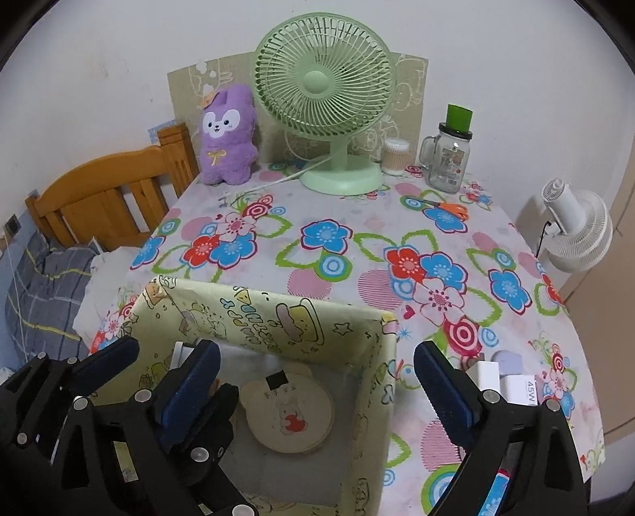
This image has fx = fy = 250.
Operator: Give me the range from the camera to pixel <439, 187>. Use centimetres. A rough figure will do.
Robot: I'd say 47 centimetres.
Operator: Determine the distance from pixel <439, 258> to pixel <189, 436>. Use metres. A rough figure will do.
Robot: Best guess: 0.35 metres.
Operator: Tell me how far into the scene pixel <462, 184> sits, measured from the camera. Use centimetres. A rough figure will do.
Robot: That's 51 centimetres.
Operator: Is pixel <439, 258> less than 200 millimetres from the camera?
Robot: no
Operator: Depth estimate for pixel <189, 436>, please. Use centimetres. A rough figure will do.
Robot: Pixel <189, 436> sits about 7 centimetres away.
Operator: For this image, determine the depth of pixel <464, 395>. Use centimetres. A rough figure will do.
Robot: Maybe 7 centimetres.
